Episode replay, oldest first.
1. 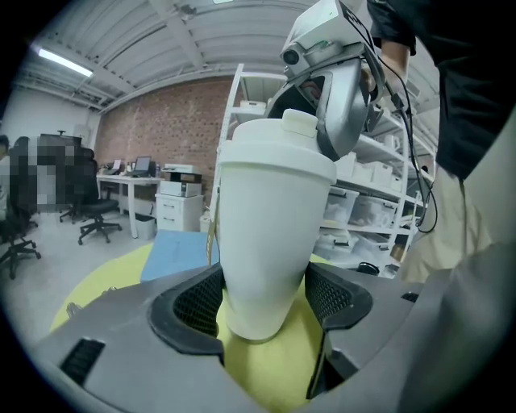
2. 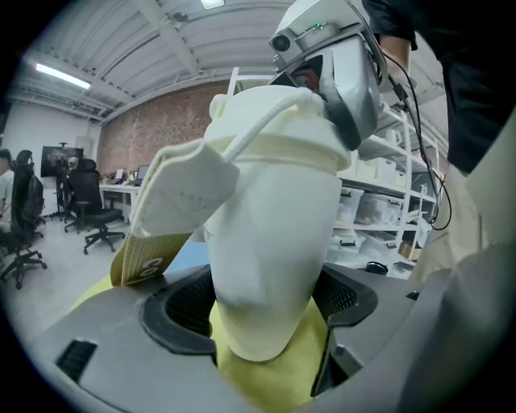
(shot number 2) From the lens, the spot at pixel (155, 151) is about 157.8 centimeters away.
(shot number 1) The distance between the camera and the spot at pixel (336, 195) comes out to 87.9 centimeters.
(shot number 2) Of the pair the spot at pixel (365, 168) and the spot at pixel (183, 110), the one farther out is the spot at pixel (183, 110).
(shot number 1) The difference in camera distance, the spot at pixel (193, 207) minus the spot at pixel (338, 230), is 24.7 centimeters.
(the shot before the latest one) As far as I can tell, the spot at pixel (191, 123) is 148.5 centimeters from the camera.
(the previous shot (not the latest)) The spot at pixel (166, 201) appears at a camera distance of 111.4 centimeters.
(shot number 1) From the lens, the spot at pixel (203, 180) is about 163.0 centimeters away.
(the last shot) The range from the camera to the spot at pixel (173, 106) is 146.5 centimeters.
